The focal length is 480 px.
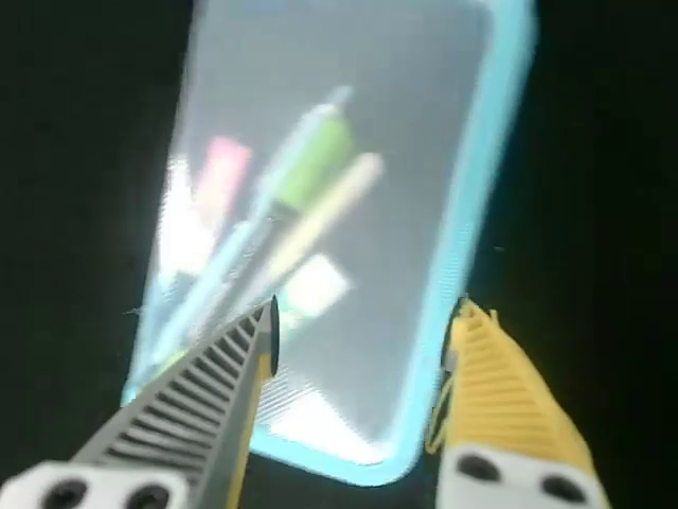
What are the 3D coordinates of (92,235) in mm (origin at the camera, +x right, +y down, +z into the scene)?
(-125, -7, 258)

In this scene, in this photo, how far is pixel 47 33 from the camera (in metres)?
0.27

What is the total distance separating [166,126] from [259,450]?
16.5 cm

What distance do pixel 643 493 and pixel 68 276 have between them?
0.931 feet

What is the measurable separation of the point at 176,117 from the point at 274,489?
0.609ft

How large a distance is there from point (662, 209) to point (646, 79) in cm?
5.2

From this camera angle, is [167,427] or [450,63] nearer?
[167,427]

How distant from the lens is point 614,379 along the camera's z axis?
0.615 feet

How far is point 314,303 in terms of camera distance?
0.22 m

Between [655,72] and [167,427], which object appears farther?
[655,72]

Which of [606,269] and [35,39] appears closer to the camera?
[606,269]

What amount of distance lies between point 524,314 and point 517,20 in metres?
0.12

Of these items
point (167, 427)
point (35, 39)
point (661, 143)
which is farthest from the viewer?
point (35, 39)

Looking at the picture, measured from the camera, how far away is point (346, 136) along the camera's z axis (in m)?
0.22

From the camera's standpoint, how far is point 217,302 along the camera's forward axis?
0.764ft

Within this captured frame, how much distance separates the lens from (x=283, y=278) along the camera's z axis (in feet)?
0.74

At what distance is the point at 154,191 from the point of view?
247 mm

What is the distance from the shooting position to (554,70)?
19.8 centimetres

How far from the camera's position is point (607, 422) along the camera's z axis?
18.7 centimetres

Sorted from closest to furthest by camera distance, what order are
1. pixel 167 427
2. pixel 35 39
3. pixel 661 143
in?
pixel 167 427
pixel 661 143
pixel 35 39

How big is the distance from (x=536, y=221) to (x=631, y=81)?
65 millimetres

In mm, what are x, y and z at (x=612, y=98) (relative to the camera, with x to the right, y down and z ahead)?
(114, -60, 192)

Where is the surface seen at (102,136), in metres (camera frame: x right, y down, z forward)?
(-0.120, -0.060, 0.257)
